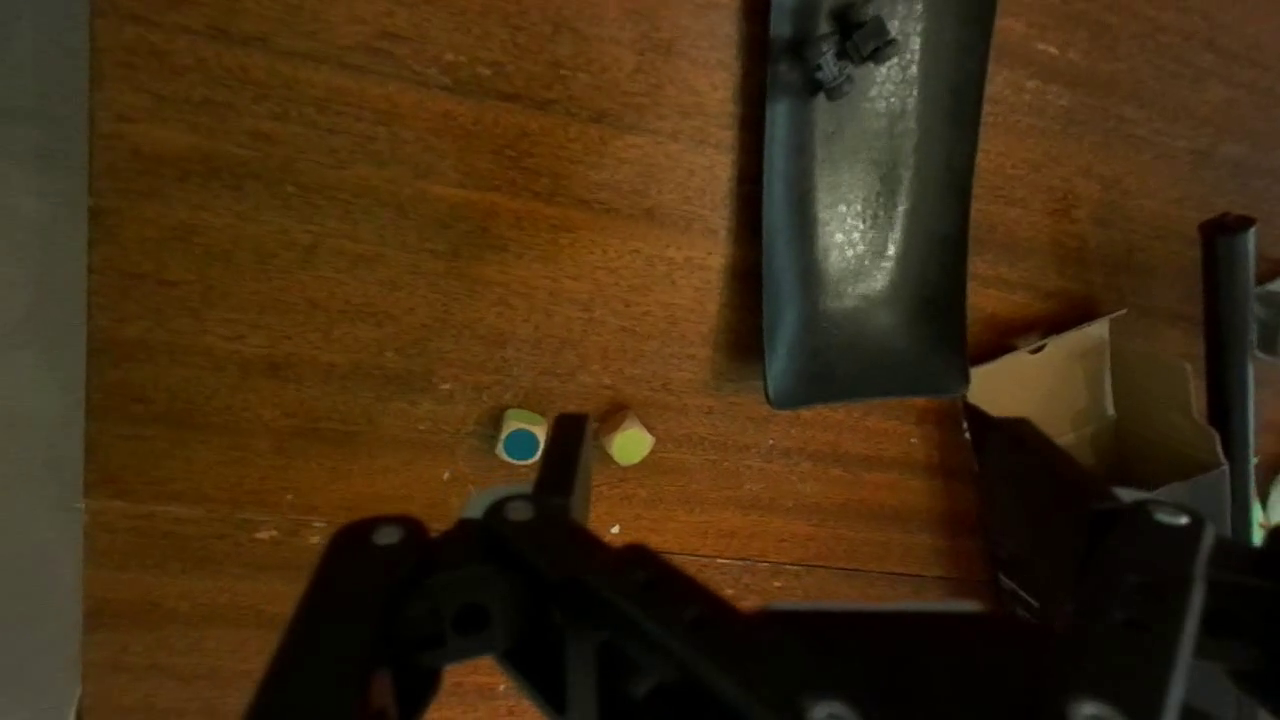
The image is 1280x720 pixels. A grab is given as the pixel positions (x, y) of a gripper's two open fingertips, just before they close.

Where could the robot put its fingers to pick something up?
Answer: [[475, 418], [553, 438]]

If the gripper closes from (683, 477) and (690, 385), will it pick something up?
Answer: No

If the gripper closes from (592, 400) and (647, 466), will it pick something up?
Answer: Yes

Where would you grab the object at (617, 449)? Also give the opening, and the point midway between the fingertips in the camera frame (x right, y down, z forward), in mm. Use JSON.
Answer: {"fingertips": [[589, 458], [659, 405]], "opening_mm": 42, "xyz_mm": [-10, 32, 348]}

